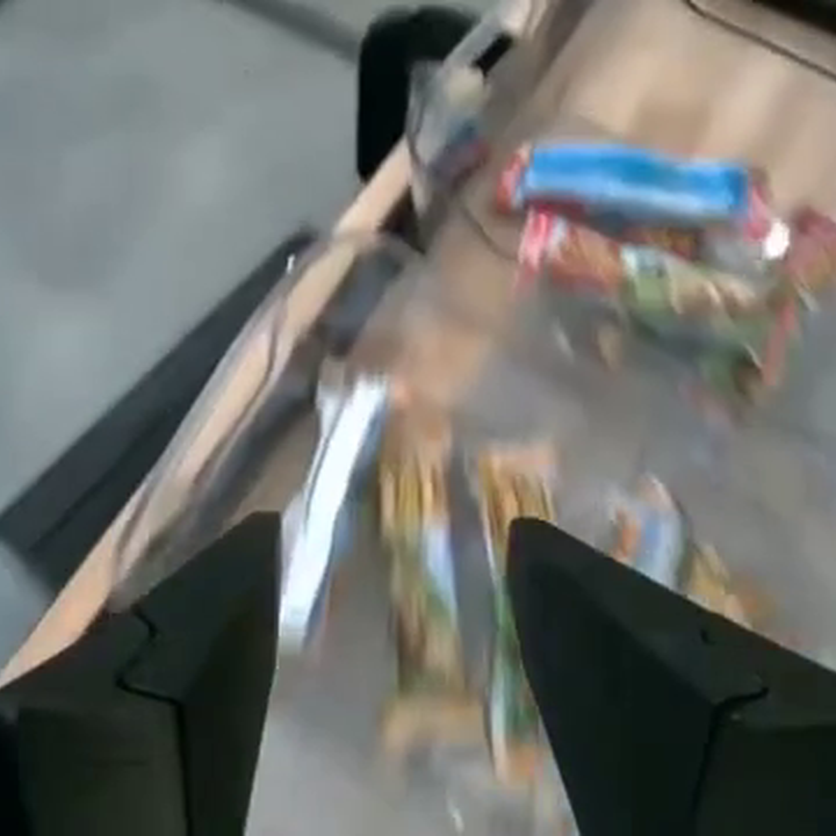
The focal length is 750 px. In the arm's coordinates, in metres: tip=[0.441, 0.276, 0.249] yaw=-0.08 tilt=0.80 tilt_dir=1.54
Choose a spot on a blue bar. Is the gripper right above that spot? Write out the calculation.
Blue bar: pixel (625, 182)
Where the gripper would land: (394, 708)
Gap right in the image ≈ 0.124 m
Gap up in the image ≈ 0.246 m
Image right, in the arm's axes = (cos(yaw), sin(yaw)) = (cos(-0.08), sin(-0.08)) = (0.997, -0.080)
Image up, in the arm's axes = (-sin(yaw), cos(yaw)) = (0.080, 0.997)
Move = gap right × image right + gap up × image up = 0.124 × (0.997, -0.080) + 0.246 × (0.080, 0.997) = (0.143, 0.235) m
Target = tip + move = (0.441, 0.276) + (0.143, 0.235) = (0.584, 0.511) m
Length of the move = √(0.143² + 0.235²) = 0.275 m
Lined up (within 0.02 m)? 0.275 ≥ 0.02, so no
